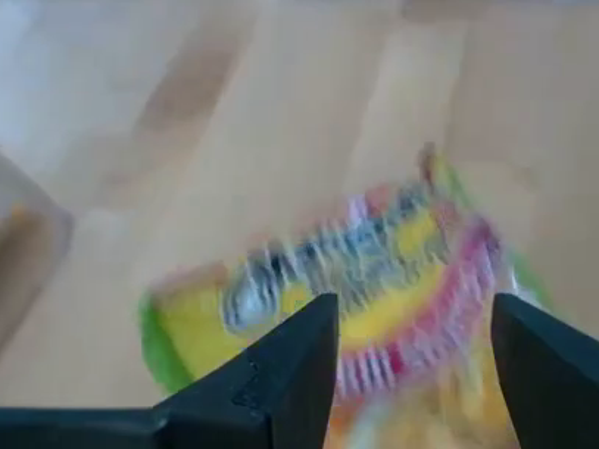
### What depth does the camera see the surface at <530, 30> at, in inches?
10.4 inches

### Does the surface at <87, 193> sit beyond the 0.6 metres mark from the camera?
No

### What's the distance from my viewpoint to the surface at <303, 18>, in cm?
32.1 centimetres

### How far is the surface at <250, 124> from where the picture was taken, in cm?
28.4 centimetres

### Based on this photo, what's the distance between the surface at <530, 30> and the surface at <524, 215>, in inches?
5.0 inches

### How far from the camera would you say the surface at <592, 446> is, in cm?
6.0 centimetres

